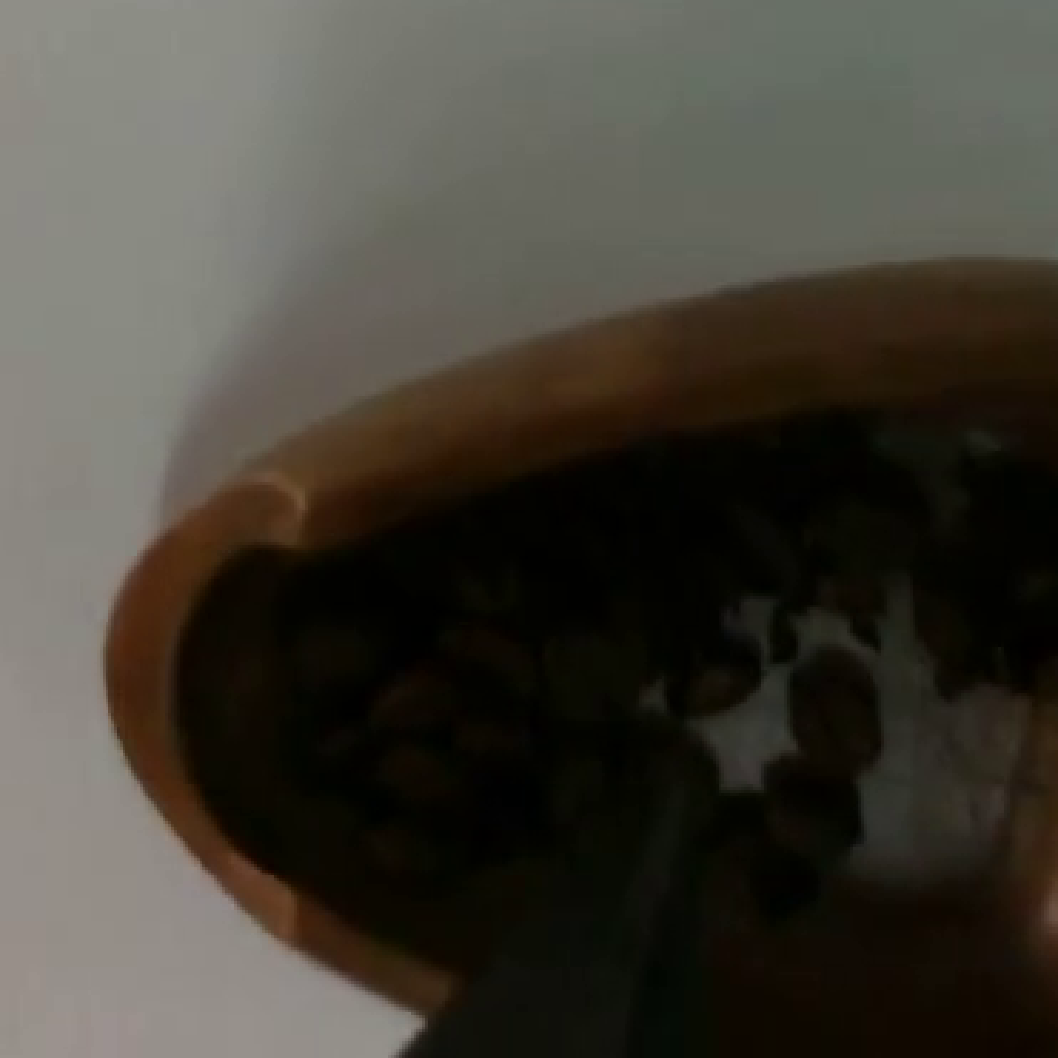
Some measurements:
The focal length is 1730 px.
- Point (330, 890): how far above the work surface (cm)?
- 2.0cm.
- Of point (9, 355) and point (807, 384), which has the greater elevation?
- Point (807, 384).
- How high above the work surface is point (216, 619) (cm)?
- 1.6cm.
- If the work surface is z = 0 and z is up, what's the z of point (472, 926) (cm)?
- 1.8cm.
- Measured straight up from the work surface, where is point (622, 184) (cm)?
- 0.0cm.
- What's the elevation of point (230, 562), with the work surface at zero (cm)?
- 1.8cm.
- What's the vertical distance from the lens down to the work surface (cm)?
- 15.8cm.
